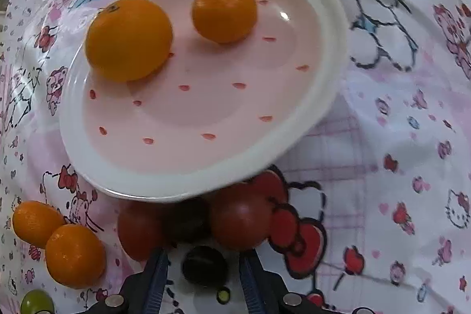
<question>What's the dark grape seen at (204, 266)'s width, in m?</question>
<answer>0.024 m</answer>
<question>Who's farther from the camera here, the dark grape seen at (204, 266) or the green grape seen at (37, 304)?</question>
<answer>The green grape</answer>
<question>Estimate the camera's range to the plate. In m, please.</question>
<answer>0.110 m</answer>
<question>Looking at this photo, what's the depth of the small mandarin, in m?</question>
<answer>0.116 m</answer>
